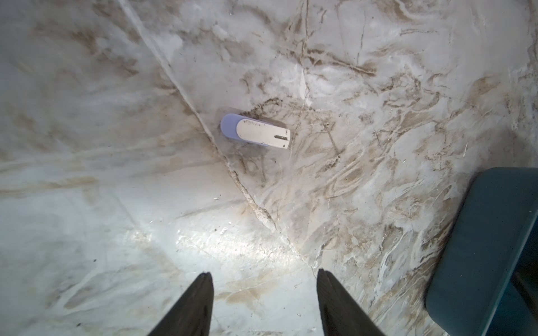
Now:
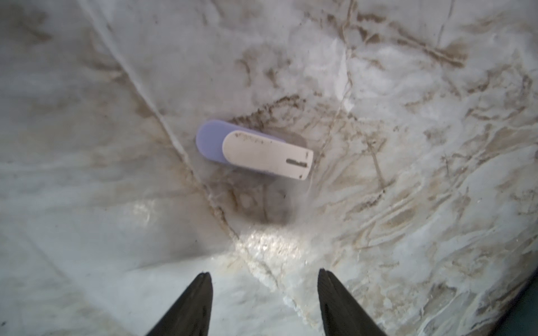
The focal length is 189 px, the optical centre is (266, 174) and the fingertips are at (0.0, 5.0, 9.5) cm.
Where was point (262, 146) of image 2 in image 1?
[259, 128]
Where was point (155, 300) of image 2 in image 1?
[194, 240]
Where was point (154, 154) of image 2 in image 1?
[194, 138]
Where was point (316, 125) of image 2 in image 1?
[290, 115]
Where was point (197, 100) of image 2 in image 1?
[218, 103]
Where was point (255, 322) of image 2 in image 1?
[262, 257]
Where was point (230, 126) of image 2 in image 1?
[240, 116]
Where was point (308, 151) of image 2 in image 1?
[287, 129]
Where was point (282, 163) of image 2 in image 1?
[272, 138]
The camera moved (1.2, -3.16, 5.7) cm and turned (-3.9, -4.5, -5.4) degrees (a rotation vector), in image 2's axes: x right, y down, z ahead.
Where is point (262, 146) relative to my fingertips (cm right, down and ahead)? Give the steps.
In image 1: (259, 128)
Lens distortion: small, but non-square pixels can throw off triangulation
Depth: about 8.9 cm
Right of the camera = (x - centre x) * depth / focal length = (262 - 266) * 8.9 / 189 = -0.2 cm
Down from the camera = (y - centre y) * depth / focal length = (146 - 174) * 8.9 / 189 = -1.3 cm
From the fingertips = (right, down, depth) - fingertips = (-0.2, -1.3, 8.9) - (0.0, 5.0, 9.5) = (-0.2, -6.3, -0.6) cm
If I closed now, would that point be between the fingertips? no
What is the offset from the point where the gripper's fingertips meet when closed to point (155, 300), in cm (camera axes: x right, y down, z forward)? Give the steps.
In image 1: (194, 240)
Lens distortion: small
With the camera's turn undone = (194, 240) rotated by (3.9, 4.5, 5.4) degrees = (207, 218)
Disparity in y = 218 - 300 = -82 px
Pixels from centre = 218 - 174 = 44 px
Depth = (focal length * move down - pixels from centre * move ahead) / disparity = (189 * (-3.16) - 44 * 5.7) / (-82) = (-597.24 - 250.8) / (-82) = -848.04 / (-82) = 10.3 cm
Right of the camera: about -6.0 cm
Down from the camera: about 6.4 cm
From the fingertips = (right, down, depth) - fingertips = (-6.0, 6.4, 10.3) - (0.0, 5.0, 9.5) = (-6.0, 1.4, 0.8) cm
If I closed now, would that point be between the fingertips? no
